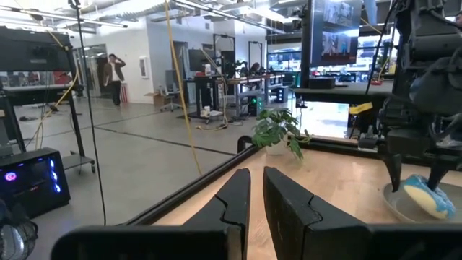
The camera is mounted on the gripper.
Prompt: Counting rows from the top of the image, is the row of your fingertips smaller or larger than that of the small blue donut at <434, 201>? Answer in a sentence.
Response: The row number is smaller for the fingertips.

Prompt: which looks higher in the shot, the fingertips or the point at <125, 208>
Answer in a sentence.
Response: The fingertips are higher in the shot.

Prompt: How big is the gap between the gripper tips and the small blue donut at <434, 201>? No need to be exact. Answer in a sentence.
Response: Measured from the fingertips, the small blue donut at <434, 201> is 43 centimeters away.

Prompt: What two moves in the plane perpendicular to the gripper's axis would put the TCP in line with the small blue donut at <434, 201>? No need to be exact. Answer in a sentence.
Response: The sideways and vertical offset from the gripper's axis to the small blue donut at <434, 201> is 32 centimeters right and 18 centimeters down.

